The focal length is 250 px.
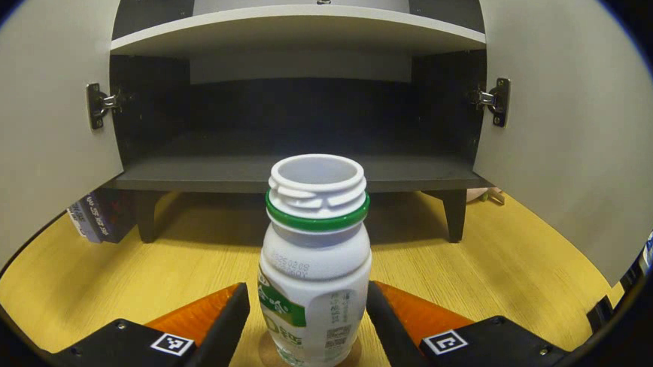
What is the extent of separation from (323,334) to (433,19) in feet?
1.02

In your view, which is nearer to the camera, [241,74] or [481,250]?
[481,250]

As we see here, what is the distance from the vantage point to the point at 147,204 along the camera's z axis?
27.5 centimetres

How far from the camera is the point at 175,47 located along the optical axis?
23.3 cm

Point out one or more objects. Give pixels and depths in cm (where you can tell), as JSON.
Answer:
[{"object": "packet", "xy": [92, 215]}, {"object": "cabinet", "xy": [241, 155], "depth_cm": 29.8}, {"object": "white bottle", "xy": [314, 268], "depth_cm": 8.5}, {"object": "wooden table", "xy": [491, 260], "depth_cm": 27.9}, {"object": "light shelf", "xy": [296, 27], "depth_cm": 21.6}]

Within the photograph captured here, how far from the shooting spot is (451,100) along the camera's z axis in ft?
1.01

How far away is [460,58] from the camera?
0.845 ft

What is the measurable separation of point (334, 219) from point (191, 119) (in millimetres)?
462

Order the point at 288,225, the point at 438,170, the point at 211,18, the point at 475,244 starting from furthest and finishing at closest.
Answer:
the point at 475,244 > the point at 438,170 > the point at 211,18 > the point at 288,225

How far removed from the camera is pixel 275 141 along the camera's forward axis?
1.167ft

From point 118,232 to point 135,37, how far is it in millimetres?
320

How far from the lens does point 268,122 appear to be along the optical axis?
451 millimetres

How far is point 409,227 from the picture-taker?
35.4 centimetres

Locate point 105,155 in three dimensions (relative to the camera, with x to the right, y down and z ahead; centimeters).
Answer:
(-25.5, -3.4, 18.9)

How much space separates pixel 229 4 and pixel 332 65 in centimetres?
29.7

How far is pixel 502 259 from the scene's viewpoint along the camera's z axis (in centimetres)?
27.9

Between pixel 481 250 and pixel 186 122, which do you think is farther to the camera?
pixel 186 122

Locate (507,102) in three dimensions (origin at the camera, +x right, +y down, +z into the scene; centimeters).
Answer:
(19.4, -9.3, 18.7)
